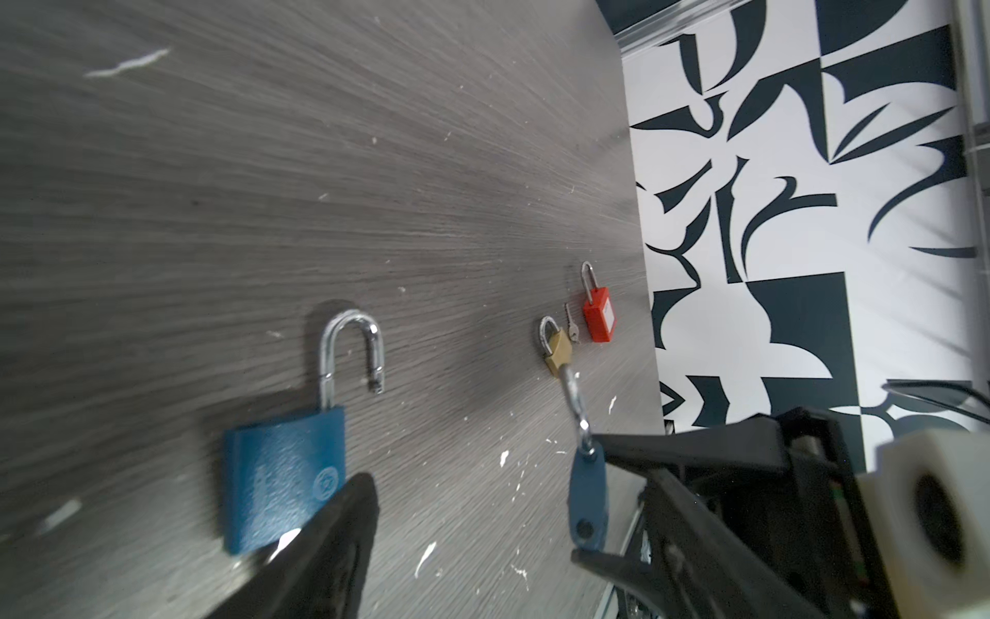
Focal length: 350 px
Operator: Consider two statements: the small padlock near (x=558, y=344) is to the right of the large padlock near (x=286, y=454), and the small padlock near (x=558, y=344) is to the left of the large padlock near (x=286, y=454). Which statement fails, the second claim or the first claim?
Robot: the second claim
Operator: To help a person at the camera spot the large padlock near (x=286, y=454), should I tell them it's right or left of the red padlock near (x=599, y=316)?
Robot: left
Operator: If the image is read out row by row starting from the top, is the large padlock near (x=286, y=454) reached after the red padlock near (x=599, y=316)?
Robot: yes
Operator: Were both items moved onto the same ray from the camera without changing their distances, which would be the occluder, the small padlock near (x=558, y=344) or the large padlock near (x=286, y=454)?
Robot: the large padlock
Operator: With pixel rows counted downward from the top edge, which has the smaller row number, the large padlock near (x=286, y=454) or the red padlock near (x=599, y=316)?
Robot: the red padlock
